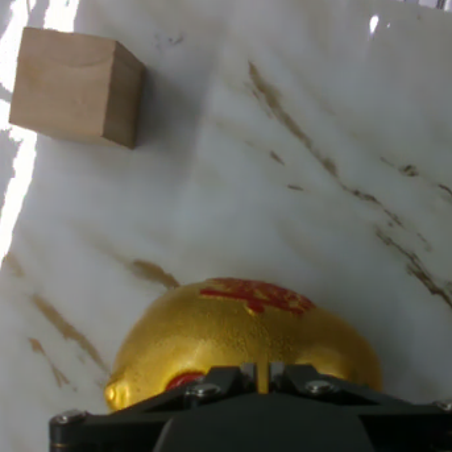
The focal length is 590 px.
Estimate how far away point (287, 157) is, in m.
0.404
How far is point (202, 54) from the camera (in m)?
0.410
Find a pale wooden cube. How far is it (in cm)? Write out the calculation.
Pixel: (79, 71)
Edges: (15, 79), (139, 95)
Apparent size = √((139 - 15)² + (95 - 79)²) = 125 px
Real size ≈ 7.7 cm
Depth = focal length × real size / apparent size = 590 × 7.7 / 125 = 36.3 cm
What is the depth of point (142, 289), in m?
0.411
